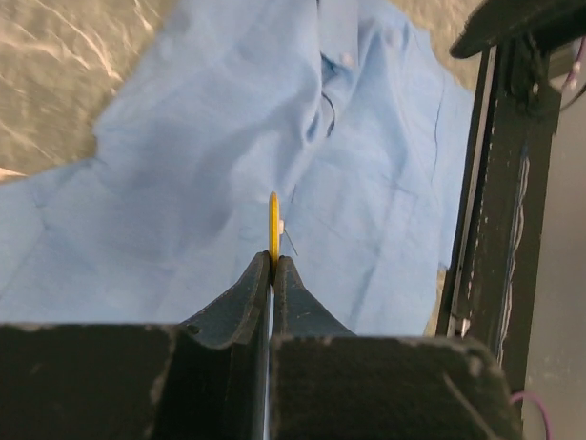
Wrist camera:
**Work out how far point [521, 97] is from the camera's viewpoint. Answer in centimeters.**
48 centimeters from the camera.

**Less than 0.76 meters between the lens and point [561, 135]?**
yes

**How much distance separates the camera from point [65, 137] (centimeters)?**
Looks like 26 centimeters.

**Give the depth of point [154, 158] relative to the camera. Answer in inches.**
That's 10 inches.

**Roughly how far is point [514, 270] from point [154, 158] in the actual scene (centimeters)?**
approx 43 centimeters

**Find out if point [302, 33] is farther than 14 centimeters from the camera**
yes

